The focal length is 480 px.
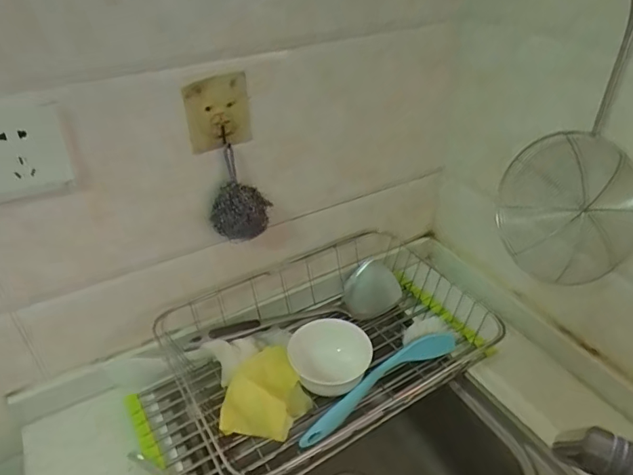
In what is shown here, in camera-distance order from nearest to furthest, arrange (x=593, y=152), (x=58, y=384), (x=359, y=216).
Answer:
1. (x=593, y=152)
2. (x=58, y=384)
3. (x=359, y=216)

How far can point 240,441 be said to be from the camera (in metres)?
0.572

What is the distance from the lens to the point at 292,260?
718 mm

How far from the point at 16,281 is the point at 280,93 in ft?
1.206

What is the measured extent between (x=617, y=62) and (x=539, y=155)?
0.523ft

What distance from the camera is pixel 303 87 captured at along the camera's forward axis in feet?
1.862

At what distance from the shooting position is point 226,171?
1.930 ft

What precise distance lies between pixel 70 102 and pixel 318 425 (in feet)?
1.488

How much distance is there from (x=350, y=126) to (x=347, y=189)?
0.316 ft

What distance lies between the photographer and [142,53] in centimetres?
47.7

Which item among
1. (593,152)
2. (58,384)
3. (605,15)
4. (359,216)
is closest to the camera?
(605,15)

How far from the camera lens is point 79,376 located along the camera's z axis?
0.620 meters

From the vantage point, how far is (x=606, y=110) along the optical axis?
0.515 metres

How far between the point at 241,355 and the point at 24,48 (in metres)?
0.435

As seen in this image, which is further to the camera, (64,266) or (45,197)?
(64,266)

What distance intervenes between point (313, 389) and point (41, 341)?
0.343m

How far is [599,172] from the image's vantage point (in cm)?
55.4

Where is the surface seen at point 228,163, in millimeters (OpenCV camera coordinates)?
(-107, -90, 583)

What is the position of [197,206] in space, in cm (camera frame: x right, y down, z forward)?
(-14.6, -3.8, 58.7)

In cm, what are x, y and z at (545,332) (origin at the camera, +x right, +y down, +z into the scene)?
(33.4, 13.8, 69.4)

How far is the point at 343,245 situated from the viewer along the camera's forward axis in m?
0.754

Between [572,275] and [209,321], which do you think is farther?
[209,321]

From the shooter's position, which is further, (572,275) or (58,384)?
(58,384)
